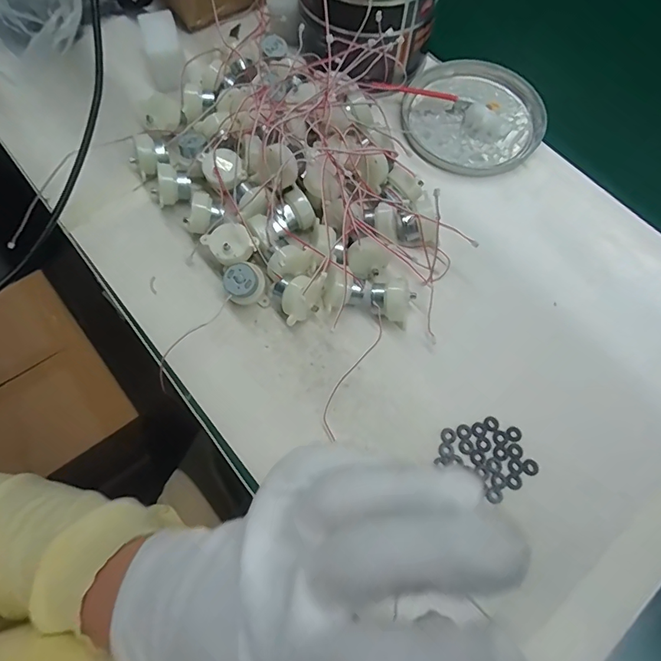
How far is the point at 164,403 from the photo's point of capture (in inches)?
21.46

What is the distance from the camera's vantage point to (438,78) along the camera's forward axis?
0.442 m

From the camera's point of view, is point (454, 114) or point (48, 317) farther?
point (48, 317)

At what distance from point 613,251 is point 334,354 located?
0.250 metres

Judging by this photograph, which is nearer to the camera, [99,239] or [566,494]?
[566,494]

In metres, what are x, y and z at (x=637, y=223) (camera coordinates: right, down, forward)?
(0.263, -0.091, 0.380)

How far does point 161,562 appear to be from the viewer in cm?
19.7

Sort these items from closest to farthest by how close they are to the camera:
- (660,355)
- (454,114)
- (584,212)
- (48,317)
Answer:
(660,355)
(584,212)
(454,114)
(48,317)

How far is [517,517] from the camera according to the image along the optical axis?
0.952 feet

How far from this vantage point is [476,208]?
1.261 feet

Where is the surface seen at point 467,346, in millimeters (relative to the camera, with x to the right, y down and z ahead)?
(104, 12, 337)

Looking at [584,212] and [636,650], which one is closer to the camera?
[636,650]

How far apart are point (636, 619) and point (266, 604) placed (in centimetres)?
25.7

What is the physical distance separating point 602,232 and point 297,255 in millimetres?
260

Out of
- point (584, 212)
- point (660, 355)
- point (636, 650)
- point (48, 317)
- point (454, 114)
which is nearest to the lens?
point (636, 650)

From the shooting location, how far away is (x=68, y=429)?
538mm

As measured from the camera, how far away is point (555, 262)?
0.369 m

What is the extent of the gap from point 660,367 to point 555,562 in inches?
6.62

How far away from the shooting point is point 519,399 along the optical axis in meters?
0.321

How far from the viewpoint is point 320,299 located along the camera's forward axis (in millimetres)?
343

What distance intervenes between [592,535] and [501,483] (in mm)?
62

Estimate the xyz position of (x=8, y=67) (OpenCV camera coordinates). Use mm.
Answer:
(-281, -229, 387)

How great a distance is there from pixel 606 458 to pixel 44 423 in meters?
0.587
